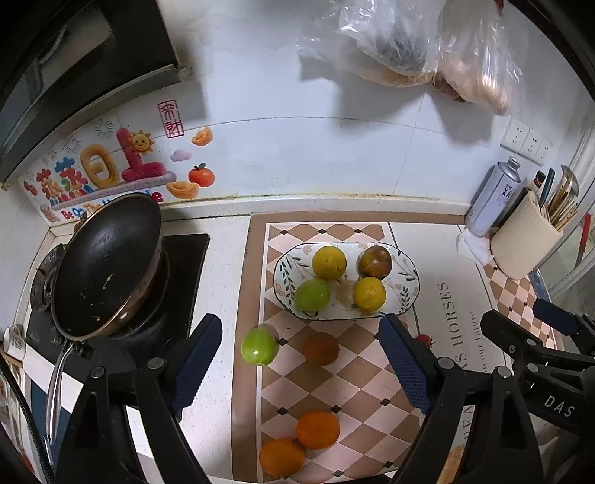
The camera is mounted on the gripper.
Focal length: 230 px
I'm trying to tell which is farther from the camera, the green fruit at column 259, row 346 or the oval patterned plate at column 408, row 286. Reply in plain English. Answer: For the green fruit at column 259, row 346 versus the oval patterned plate at column 408, row 286, the deeper object is the oval patterned plate.
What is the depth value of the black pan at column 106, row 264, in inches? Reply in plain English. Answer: The black pan at column 106, row 264 is at a depth of 14.6 inches.
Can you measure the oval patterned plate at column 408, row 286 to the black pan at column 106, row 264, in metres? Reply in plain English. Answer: A straight line from the oval patterned plate at column 408, row 286 to the black pan at column 106, row 264 would be 0.641 metres long.
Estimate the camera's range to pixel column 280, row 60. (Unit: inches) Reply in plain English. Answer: Pixel column 280, row 60 is at a depth of 10.5 inches.
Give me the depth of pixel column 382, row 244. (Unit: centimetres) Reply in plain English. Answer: Seen from the camera, pixel column 382, row 244 lies at a depth of 45.0 centimetres.
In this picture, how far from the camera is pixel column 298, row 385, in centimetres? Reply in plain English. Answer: From where the picture was taken, pixel column 298, row 385 is about 32.0 centimetres away.
